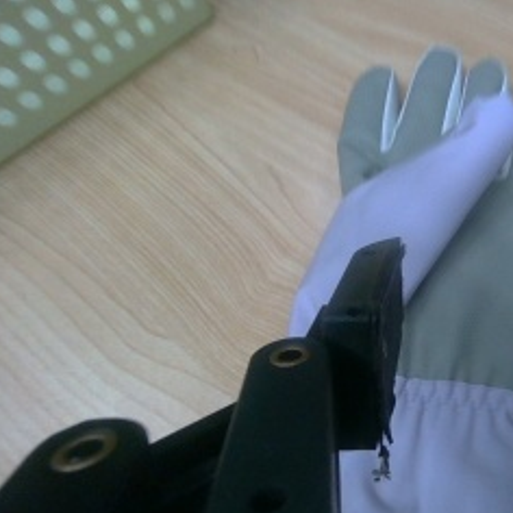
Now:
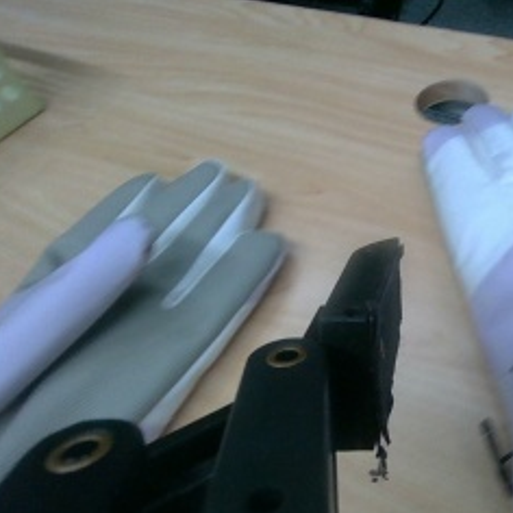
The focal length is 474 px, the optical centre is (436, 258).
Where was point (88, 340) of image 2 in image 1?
hidden
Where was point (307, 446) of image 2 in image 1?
on the gripper
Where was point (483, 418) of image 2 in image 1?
out of view
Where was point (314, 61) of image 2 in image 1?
out of view
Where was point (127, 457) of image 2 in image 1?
on the gripper
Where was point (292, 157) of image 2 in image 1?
hidden
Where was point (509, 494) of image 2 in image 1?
out of view
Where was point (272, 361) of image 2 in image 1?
on the gripper
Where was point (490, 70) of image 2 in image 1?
out of view
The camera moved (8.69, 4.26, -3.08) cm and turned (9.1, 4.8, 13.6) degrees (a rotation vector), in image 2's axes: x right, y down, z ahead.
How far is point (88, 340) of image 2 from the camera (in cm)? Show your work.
Match in image 1: hidden, so can't triangulate
Estimated depth: about 19.4 cm
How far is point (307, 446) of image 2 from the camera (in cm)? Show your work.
Match in image 1: it moves with the camera, so can't triangulate
Estimated depth: about 5.2 cm
